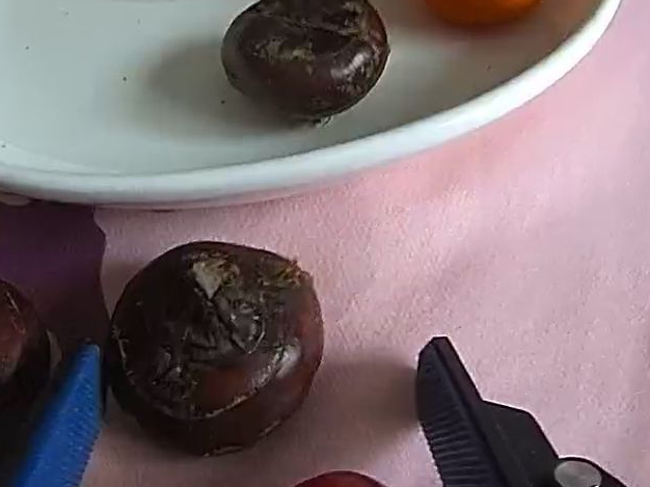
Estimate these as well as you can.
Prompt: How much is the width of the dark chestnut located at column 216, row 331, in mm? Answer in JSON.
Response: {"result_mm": 40}

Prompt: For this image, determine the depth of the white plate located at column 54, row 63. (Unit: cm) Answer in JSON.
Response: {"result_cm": 19.2}

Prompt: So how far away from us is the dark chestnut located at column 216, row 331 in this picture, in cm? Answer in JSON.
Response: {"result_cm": 11.1}

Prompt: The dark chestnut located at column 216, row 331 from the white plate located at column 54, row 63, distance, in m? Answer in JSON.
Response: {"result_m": 0.118}

